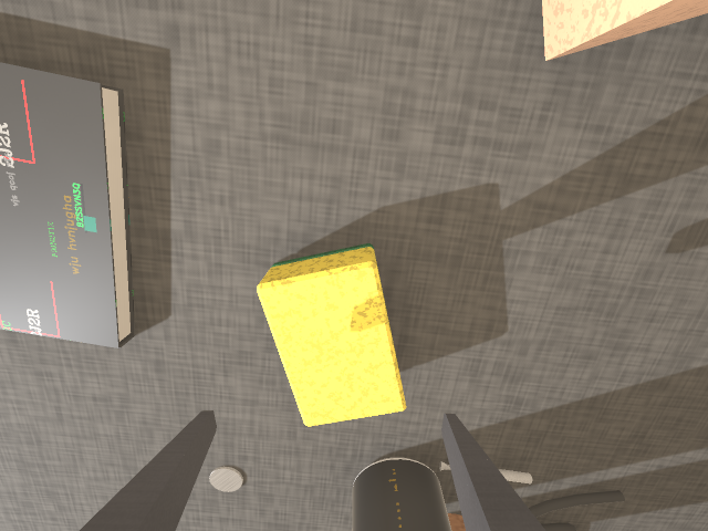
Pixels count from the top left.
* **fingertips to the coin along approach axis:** 57 millimeters
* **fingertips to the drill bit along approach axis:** 54 millimeters
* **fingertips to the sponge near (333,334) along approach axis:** 31 millimeters
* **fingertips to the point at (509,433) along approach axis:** 60 millimeters
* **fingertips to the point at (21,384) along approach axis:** 63 millimeters
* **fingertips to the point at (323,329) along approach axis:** 32 millimeters
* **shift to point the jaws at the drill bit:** right 124 millimeters; down 114 millimeters
